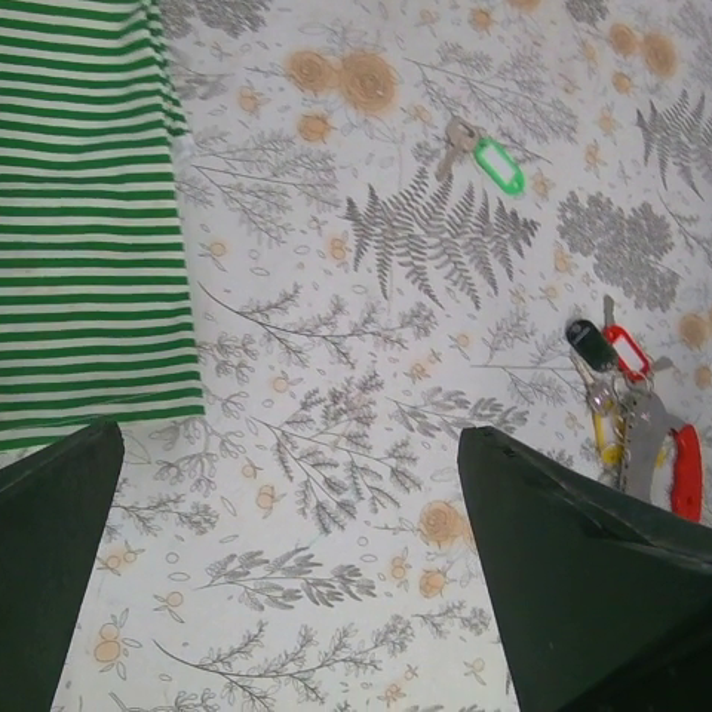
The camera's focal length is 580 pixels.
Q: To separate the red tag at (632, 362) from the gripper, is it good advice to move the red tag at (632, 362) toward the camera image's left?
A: No
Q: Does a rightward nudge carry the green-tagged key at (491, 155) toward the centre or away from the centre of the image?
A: Away from the centre
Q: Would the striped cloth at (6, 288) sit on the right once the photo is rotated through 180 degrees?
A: Yes
